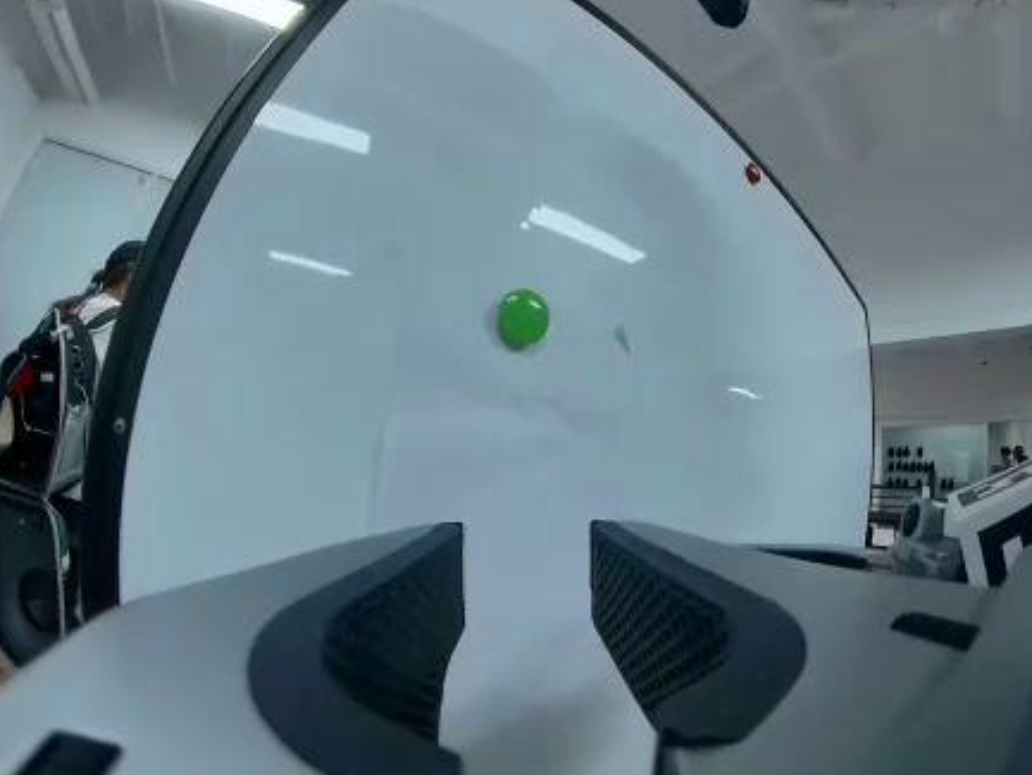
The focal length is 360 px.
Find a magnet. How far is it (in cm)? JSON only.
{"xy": [525, 318], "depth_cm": 21.4}
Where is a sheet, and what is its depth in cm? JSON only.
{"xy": [499, 466], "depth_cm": 19.2}
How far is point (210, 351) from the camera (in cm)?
12.5
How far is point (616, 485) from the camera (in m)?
0.235
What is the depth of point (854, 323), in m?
0.698
